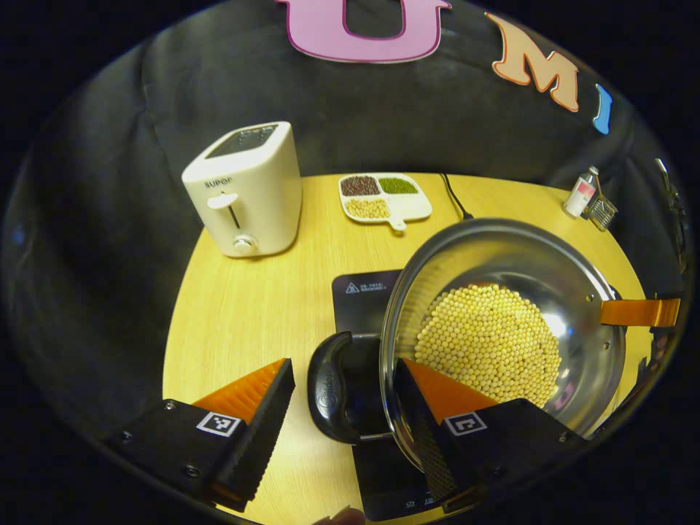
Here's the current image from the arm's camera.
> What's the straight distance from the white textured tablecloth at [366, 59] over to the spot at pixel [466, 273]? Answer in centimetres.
Not in view
> Depth of the black induction cooktop at [361, 294] minus depth of the spot at pixel [399, 370]? Answer in centimetres.
9.7 centimetres
> What is the depth value of the spot at pixel [235, 378]? Answer in centimetres.
20.0 centimetres
> Locate a white toaster with one point.
[247, 192]
> I want to know how far the spot at pixel [284, 217] is from the camera. Answer in centimetres.
27.5 centimetres
